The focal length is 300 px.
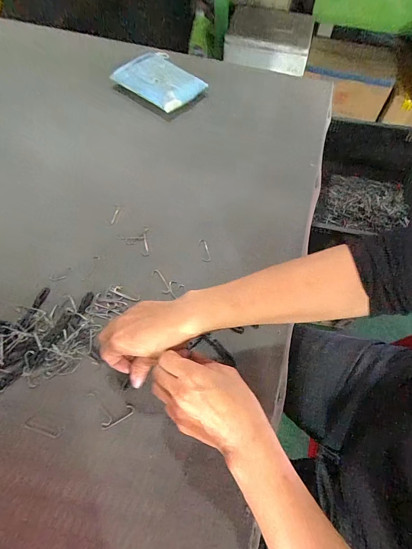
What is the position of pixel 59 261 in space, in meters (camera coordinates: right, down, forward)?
(-0.213, -0.017, 0.446)

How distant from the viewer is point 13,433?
33.6cm

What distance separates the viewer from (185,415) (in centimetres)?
27.0

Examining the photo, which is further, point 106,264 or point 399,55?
point 399,55

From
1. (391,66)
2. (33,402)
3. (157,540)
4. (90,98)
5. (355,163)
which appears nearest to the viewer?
(157,540)

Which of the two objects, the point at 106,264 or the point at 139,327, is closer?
the point at 139,327

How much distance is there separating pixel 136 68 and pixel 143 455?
0.696m

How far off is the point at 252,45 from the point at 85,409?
1.567 meters

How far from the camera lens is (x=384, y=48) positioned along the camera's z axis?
1.643m

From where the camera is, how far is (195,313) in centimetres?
29.9

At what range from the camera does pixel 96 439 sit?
33.2 cm

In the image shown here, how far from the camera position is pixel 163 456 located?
0.323 metres

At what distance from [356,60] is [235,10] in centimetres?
68.0

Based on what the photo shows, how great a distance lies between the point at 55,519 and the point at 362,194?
792 millimetres

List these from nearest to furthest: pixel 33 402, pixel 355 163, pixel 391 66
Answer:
1. pixel 33 402
2. pixel 355 163
3. pixel 391 66

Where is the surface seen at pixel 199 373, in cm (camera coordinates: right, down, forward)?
(-0.6, 9.4, 27.5)

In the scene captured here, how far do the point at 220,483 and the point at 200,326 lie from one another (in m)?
0.172

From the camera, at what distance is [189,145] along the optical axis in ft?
1.897

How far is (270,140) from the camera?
680 mm

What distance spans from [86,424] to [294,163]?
0.663m

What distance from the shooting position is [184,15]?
1.472 metres

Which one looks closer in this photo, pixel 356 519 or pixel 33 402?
pixel 356 519

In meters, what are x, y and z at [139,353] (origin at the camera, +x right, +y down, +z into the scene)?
(-0.070, 0.084, 0.313)
